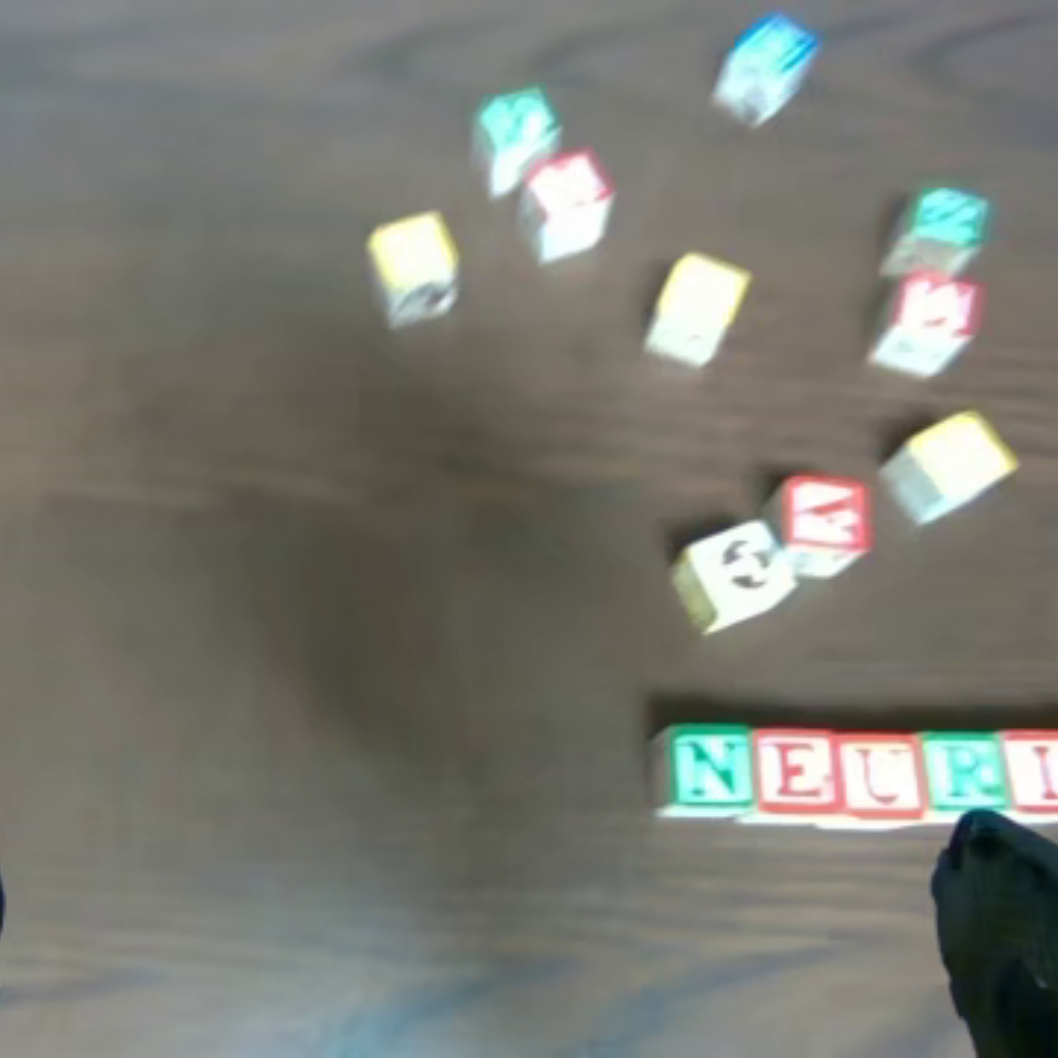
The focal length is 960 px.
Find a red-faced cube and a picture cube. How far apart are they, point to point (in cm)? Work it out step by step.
Red-faced cube: pixel (565, 186), depth ~ 43.0 cm
Picture cube: pixel (409, 245), depth ~ 41.3 cm
Offset in the image plane ~ 7.6 cm
Depth offset = 43.0 - 41.3 = 1.7 cm
Distance = sqrt(offset in the image plane**2 + depth offset**2) = sqrt(7.6**2 + 1.7**2) = 7.8 cm
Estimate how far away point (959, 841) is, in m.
0.090
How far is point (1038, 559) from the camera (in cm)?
40.0
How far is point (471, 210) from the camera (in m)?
0.463
